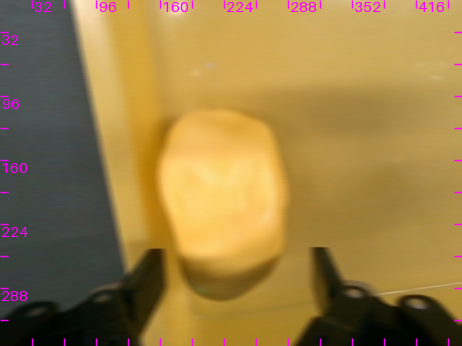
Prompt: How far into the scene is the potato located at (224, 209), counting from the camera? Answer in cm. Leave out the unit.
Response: 14.7

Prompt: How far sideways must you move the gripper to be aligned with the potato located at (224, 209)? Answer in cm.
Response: 0.5 to the left

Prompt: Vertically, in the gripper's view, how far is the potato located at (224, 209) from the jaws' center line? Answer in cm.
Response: 3.8 up

